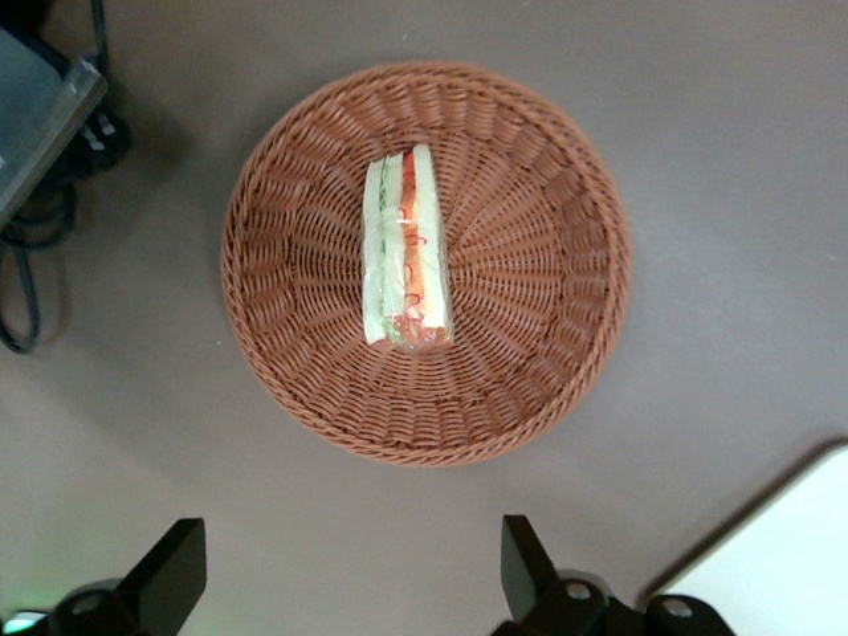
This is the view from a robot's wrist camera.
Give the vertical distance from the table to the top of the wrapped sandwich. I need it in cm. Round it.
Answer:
13
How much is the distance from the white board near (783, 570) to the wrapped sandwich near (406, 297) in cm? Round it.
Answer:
45
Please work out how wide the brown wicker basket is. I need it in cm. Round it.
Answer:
29
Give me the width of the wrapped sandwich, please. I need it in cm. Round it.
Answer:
5
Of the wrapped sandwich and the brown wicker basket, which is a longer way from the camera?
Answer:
brown wicker basket
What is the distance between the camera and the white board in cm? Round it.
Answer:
47
